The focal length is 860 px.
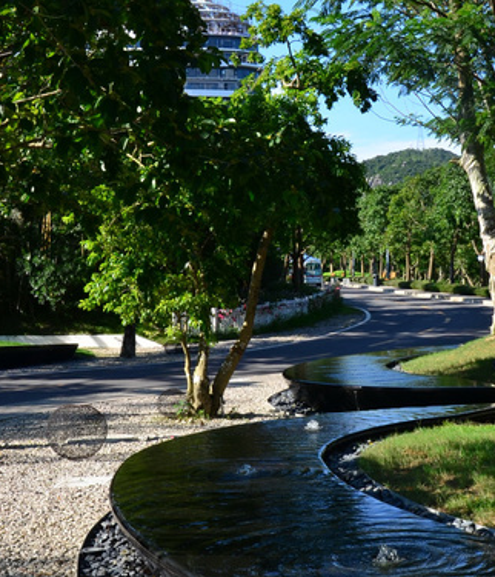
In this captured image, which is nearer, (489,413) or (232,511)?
(232,511)

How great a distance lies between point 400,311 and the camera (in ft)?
166

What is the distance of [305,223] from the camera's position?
1237 centimetres

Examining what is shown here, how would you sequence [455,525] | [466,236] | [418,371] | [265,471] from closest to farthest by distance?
[455,525]
[265,471]
[418,371]
[466,236]

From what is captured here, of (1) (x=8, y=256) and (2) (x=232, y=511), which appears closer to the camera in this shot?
(2) (x=232, y=511)

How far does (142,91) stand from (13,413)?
39.0 ft

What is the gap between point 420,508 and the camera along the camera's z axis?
259 inches

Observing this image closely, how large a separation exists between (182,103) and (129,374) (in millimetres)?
18570

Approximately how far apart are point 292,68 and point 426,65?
5365mm

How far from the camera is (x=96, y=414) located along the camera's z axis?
12.4 meters

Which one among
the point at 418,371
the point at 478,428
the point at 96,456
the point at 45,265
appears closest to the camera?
the point at 478,428

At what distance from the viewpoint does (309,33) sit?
1151 cm

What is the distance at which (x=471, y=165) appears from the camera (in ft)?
59.8

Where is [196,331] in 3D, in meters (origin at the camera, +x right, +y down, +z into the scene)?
(-0.85, 0.72, 14.51)

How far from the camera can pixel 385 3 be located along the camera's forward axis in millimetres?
18418

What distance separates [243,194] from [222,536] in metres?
2.29

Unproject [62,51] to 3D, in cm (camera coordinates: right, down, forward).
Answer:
(-101, -129, 491)

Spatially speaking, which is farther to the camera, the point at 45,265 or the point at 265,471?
the point at 45,265

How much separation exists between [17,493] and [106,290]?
463 centimetres

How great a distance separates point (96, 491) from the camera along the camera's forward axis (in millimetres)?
9192

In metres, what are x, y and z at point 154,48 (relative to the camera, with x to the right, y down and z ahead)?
(-0.52, -1.35, 4.99)

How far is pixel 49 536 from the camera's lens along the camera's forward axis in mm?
7465

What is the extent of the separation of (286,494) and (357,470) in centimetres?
140
